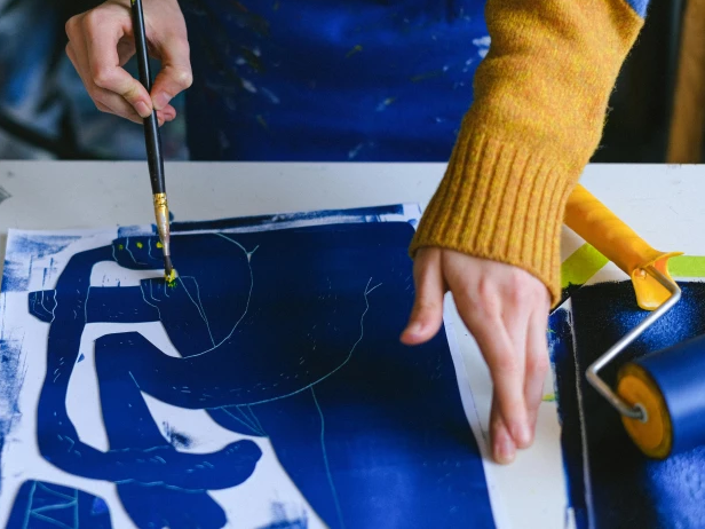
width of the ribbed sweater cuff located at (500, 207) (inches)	3.9
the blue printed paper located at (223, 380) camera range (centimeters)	102.3
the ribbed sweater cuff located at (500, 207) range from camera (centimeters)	95.8
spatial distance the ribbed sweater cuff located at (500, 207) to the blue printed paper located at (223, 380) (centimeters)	26.5
